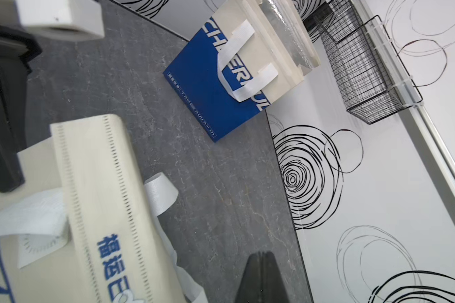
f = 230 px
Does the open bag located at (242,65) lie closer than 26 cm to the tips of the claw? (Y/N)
N
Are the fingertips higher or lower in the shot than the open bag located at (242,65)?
lower
